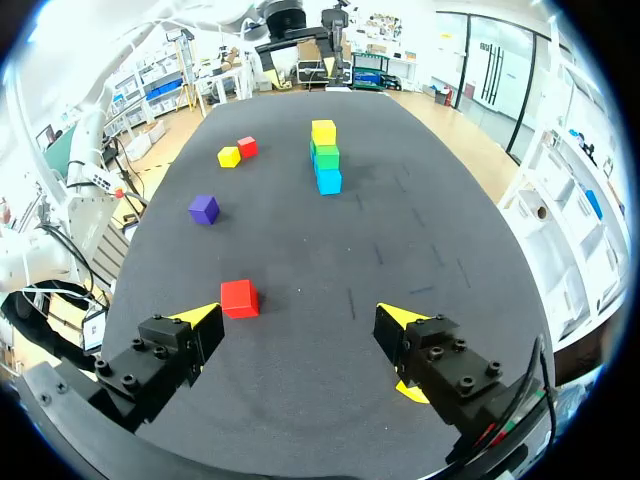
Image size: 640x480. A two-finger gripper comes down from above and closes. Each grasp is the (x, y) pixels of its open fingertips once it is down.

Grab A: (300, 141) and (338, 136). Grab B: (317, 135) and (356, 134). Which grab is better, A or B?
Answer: A

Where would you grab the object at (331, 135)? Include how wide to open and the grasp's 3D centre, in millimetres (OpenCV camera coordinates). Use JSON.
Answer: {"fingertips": [[303, 144], [344, 142]], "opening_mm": 62, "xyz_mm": [26, -135, 298]}

